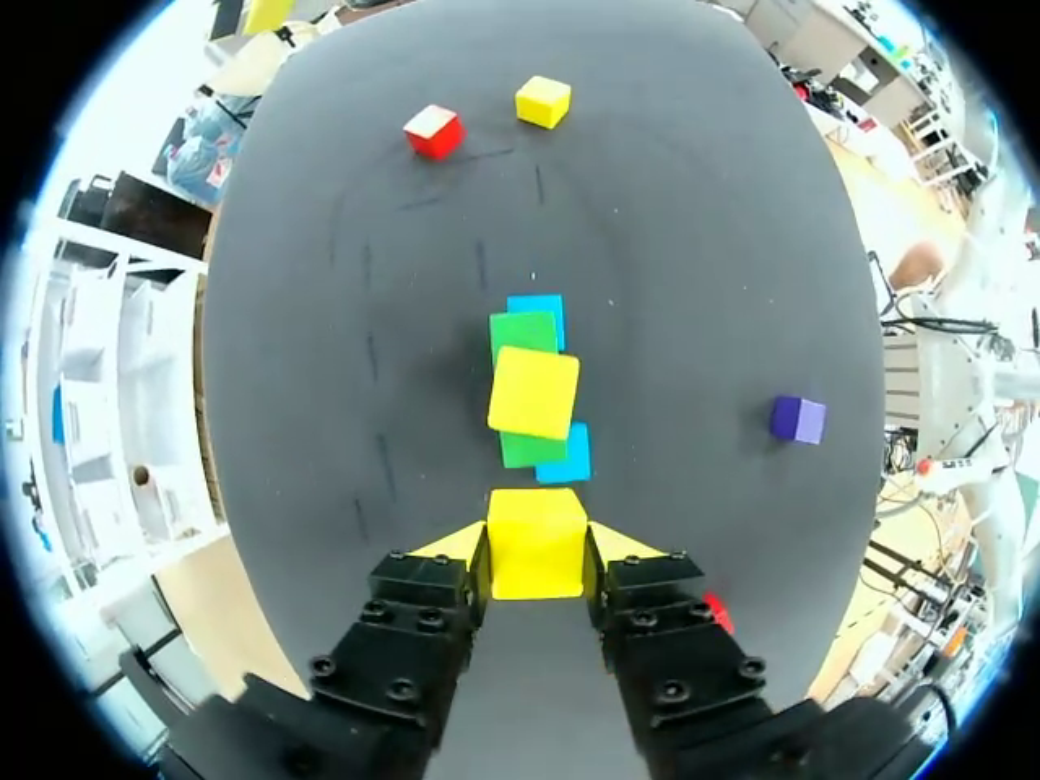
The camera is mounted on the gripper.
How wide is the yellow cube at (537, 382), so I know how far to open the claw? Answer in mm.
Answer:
Approximately 30 mm
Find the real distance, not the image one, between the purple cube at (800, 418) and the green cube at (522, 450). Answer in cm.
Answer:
Approximately 18.8 cm
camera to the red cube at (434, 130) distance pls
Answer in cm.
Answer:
Approximately 17.7 cm
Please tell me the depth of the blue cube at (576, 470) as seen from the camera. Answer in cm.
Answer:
Approximately 18.6 cm
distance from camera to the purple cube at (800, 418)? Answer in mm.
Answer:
Approximately 182 mm
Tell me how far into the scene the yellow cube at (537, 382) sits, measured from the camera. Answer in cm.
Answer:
Approximately 12.6 cm
